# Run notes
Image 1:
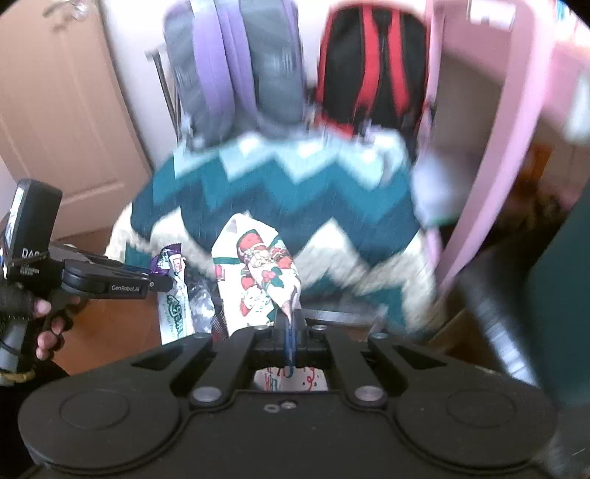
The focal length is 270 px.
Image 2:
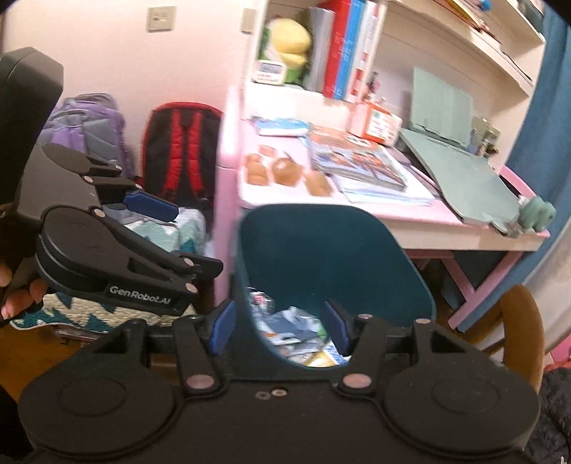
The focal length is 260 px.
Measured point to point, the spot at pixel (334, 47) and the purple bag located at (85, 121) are 69 centimeters apart.
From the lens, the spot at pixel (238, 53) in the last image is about 67 centimeters away.
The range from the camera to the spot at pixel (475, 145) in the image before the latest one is 69 centimeters.
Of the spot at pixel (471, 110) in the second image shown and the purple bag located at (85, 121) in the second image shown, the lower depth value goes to the purple bag located at (85, 121) in the second image shown.
